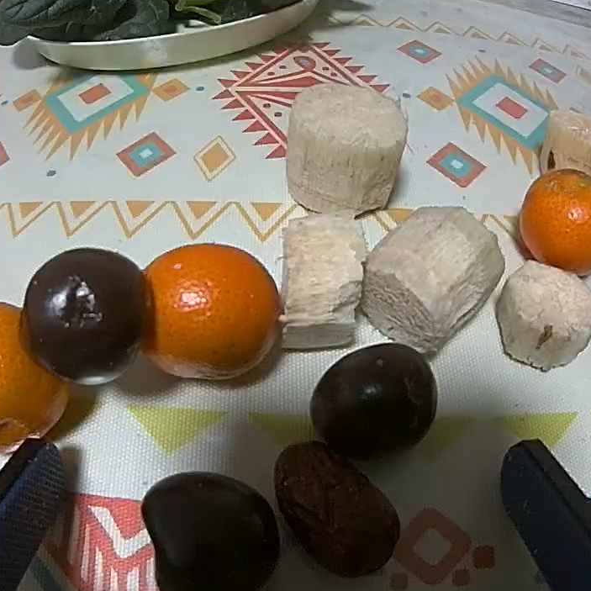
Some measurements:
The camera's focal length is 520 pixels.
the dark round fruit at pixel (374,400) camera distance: 10 cm
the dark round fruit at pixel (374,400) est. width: 3 cm
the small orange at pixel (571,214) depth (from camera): 13 cm
